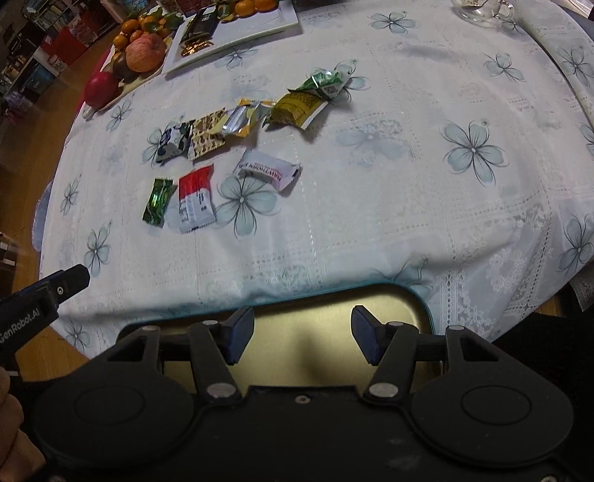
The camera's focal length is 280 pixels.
Let me know the depth of the surface at (231, 163). Report lengths in metres.

0.29

I need to know if the surface at (246, 276) is closer than 0.4 m to the camera. Yes or no?

yes

What's the 3D distance the surface at (319, 231) to the surface at (246, 276) in metres?

0.08

